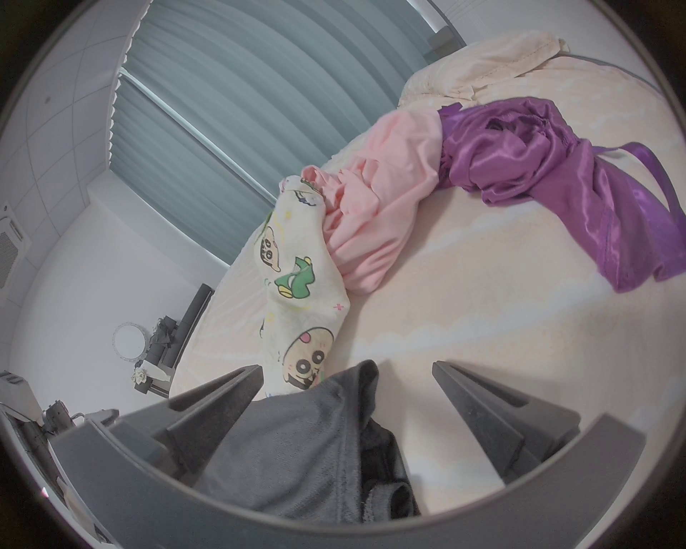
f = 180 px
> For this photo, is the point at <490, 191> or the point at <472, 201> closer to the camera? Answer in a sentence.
That would be the point at <490, 191>.
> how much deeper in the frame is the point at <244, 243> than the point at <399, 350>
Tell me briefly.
Approximately 80.7 in.
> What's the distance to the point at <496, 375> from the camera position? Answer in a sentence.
It's roughly 2.7 in from the lens.
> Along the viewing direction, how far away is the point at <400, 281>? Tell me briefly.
Looks like 6.0 in.
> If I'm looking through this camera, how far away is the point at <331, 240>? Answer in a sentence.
That's 5.7 in.
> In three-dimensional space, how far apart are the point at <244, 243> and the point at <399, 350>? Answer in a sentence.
It's about 96.7 in.
